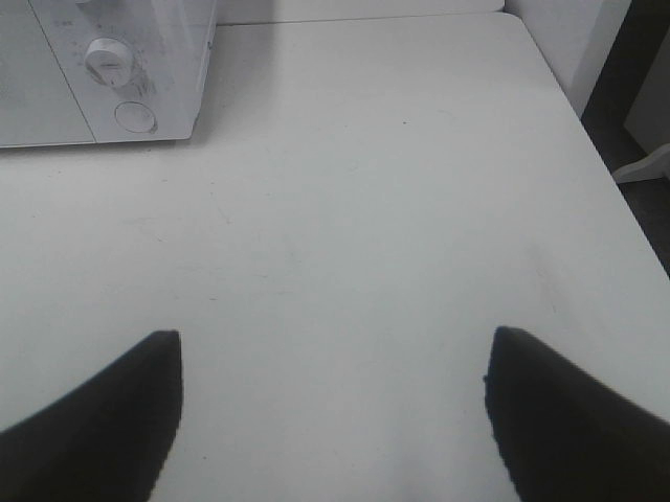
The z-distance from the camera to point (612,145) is 158 cm.
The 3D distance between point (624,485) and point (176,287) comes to 39 cm.
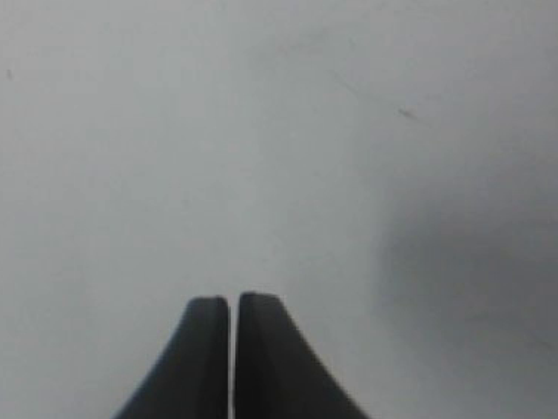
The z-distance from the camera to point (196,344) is 10 cm.
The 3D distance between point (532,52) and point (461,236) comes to 5 cm.
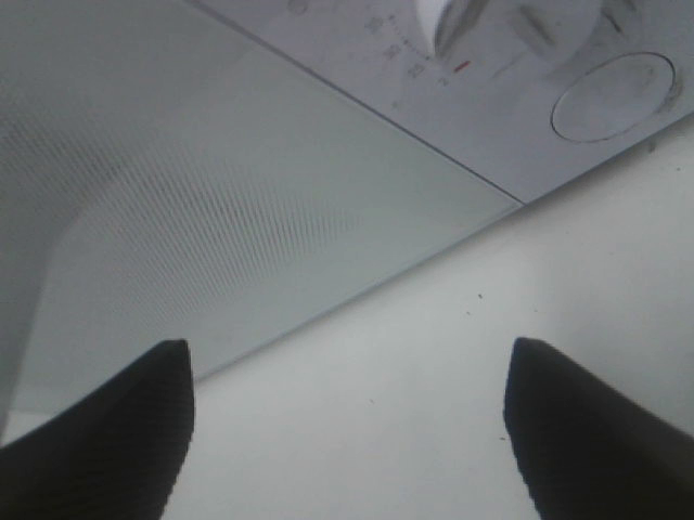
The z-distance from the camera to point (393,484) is 24 cm.
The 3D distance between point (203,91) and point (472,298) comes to 15 cm.
